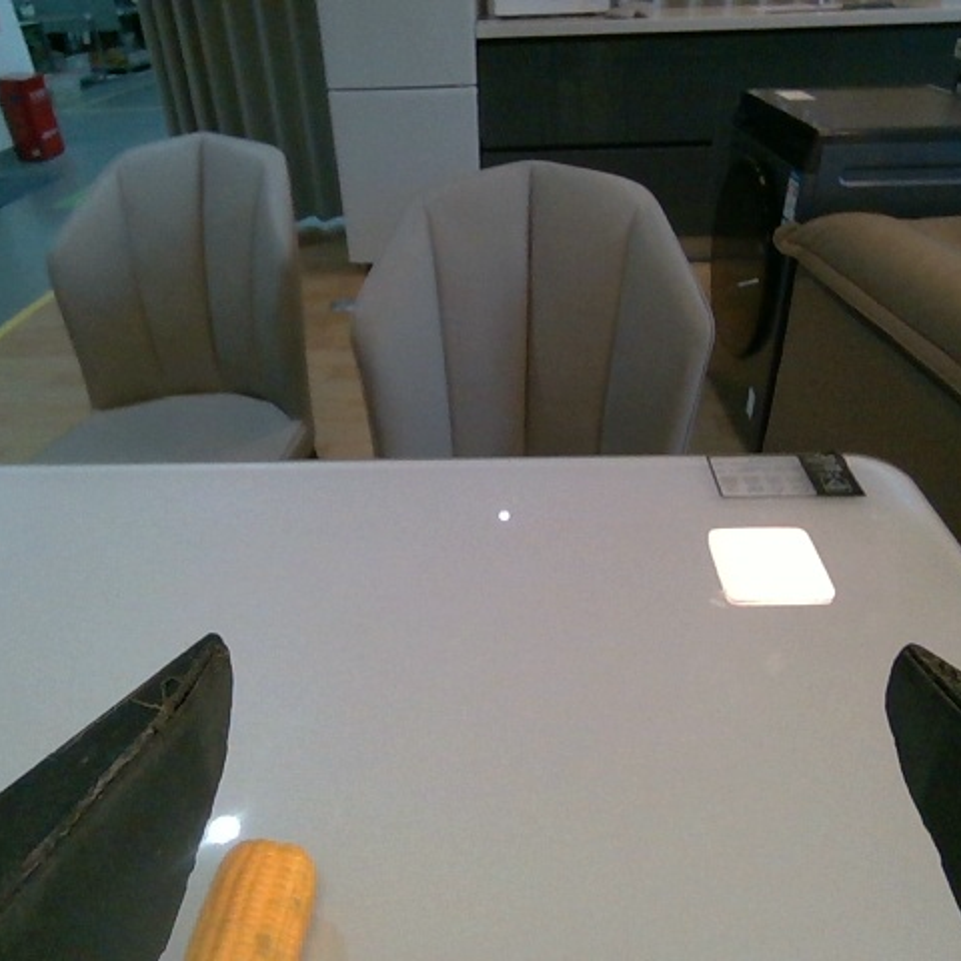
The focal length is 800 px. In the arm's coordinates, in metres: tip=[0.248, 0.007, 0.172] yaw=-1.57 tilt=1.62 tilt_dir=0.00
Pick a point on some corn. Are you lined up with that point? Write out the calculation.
Corn: pixel (255, 919)
Spot straight below the gripper: below the image
Error right in the image ≈ -0.130 m
Error up in the image ≈ 0.161 m
Image right, in the arm's axes = (cos(yaw), sin(yaw)) = (cos(-1.57), sin(-1.57)) = (0.001, -1.000)
Image up, in the arm's axes = (-sin(yaw), cos(yaw)) = (1.000, 0.001)
Move = error right * image right + error up * image up = -0.130 * (0.001, -1.000) + 0.161 * (1.000, 0.001) = (0.161, 0.130) m
Goal = tip + move = (0.248, 0.007) + (0.161, 0.130) = (0.409, 0.137) m
Length of the move = sqrt(0.161^2 + 0.130^2) = 0.207 m
Lined up (within 0.02 m)? 0.207 >= 0.02, so no
